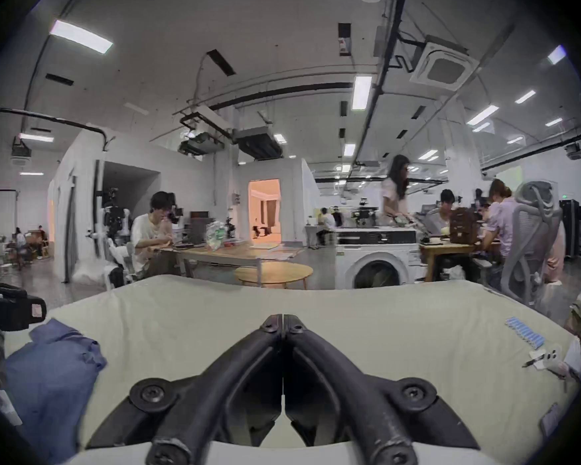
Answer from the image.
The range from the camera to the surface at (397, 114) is 548 cm.
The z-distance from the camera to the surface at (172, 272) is 146 cm.
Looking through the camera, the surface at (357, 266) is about 119 cm away.
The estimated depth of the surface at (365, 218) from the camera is 234 cm.
